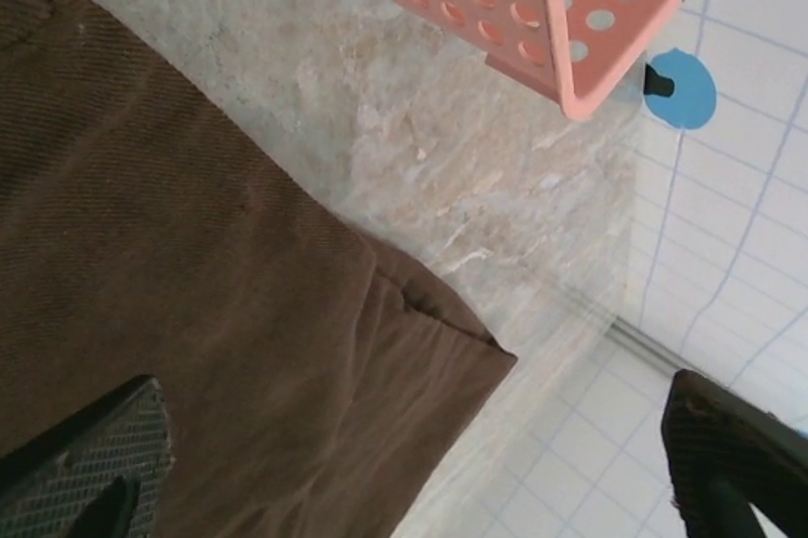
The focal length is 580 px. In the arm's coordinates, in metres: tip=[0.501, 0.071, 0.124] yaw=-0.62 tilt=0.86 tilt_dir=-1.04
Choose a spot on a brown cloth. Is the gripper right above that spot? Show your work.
Brown cloth: pixel (122, 237)
Where the gripper would land: (110, 137)
Error right in the image ~ -0.009 m (as if seen from straight overhead; perspective puts the point's pixel right of the landing spot)
Error up in the image ~ -0.031 m
Image right, in the arm's axes = (cos(yaw), sin(yaw)) = (cos(-0.62), sin(-0.62)) = (0.814, -0.581)
Image up, in the arm's axes = (-sin(yaw), cos(yaw)) = (0.581, 0.814)
Move = error right * image right + error up * image up = -0.009 * (0.814, -0.581) + (-0.031) * (0.581, 0.814) = (-0.025, -0.020) m
Goal = tip + move = (0.501, 0.071) + (-0.025, -0.020) = (0.476, 0.051) m
Length of the move = sqrt((-0.025)**2 + (-0.020)**2) = 0.032 m
Lined up (within 0.02 m)? 0.032 >= 0.02, so no
